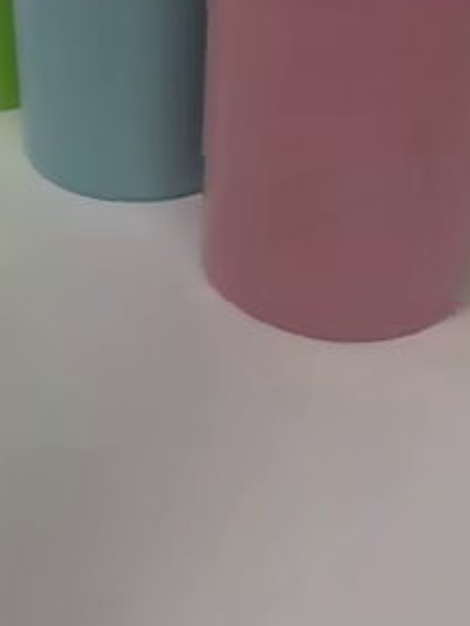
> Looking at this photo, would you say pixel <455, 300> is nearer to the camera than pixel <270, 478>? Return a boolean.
false
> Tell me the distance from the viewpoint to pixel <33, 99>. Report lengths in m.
In this image, the depth of pixel <33, 99> is roughly 0.542 metres.
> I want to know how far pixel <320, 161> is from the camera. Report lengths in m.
In this image, the depth of pixel <320, 161> is roughly 0.403 metres.
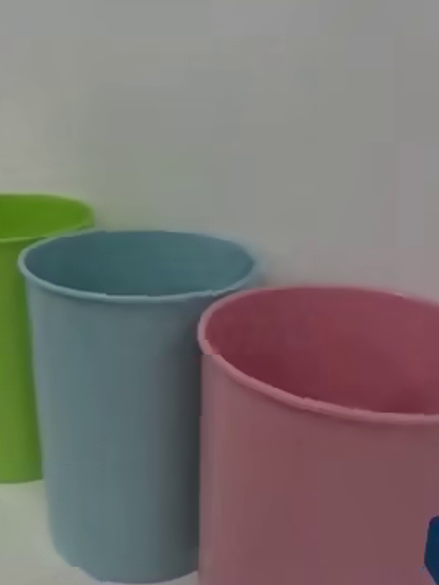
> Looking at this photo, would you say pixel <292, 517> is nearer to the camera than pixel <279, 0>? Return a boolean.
true
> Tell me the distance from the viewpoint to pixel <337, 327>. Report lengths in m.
In this image, the depth of pixel <337, 327> is roughly 0.408 metres.
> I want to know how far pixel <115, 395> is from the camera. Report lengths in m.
In this image, the depth of pixel <115, 395> is roughly 0.395 metres.
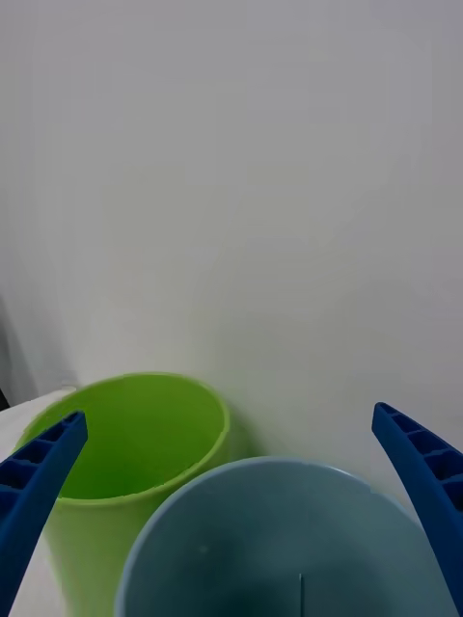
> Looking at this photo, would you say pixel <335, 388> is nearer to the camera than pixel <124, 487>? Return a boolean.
true
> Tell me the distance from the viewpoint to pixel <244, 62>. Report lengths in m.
In this image, the depth of pixel <244, 62> is roughly 0.239 metres.
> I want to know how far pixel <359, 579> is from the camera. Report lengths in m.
In this image, the depth of pixel <359, 579> is roughly 0.243 metres.
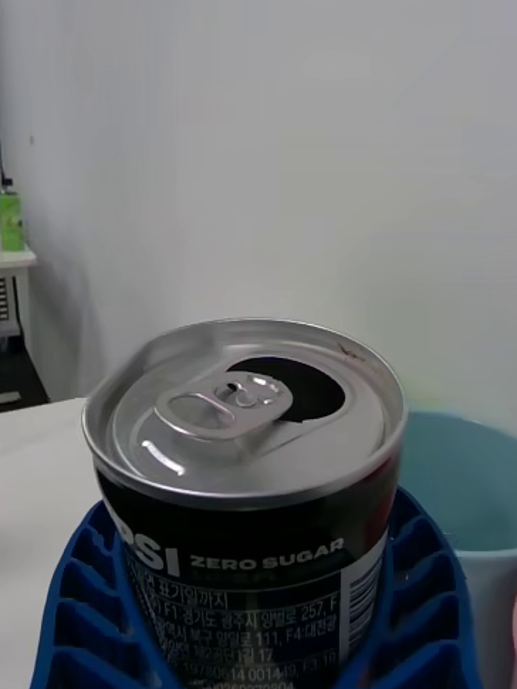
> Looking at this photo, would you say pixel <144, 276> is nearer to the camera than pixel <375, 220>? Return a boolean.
false
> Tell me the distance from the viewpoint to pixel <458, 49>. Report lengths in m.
In this image, the depth of pixel <458, 49> is roughly 0.391 metres.
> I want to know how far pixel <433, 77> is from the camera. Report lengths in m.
In this image, the depth of pixel <433, 77> is roughly 0.415 metres.
